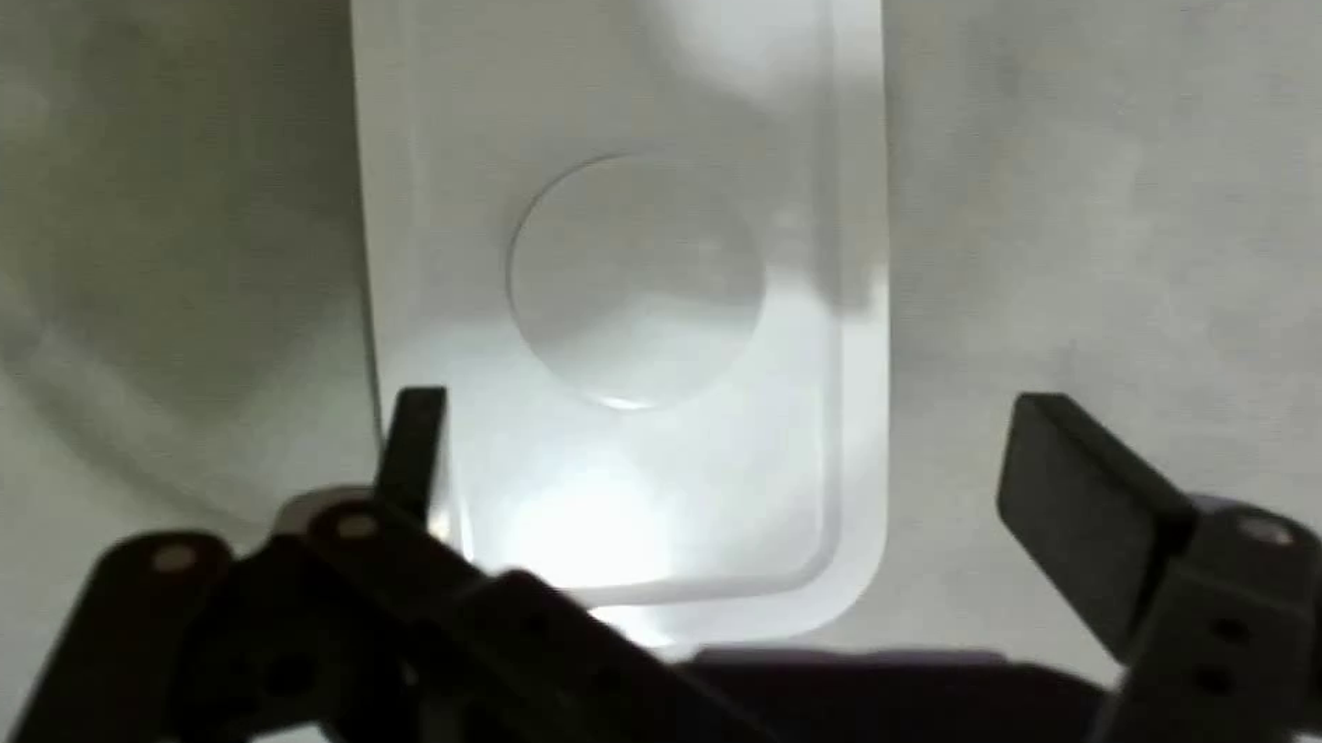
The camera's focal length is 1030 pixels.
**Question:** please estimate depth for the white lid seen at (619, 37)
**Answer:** 23.5 centimetres.

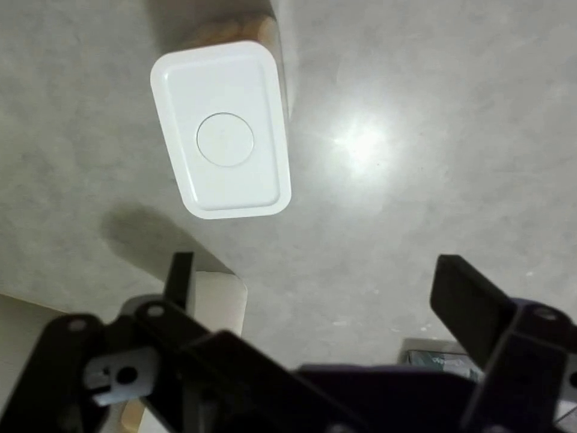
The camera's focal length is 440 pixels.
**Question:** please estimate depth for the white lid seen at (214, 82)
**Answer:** 36.1 centimetres.

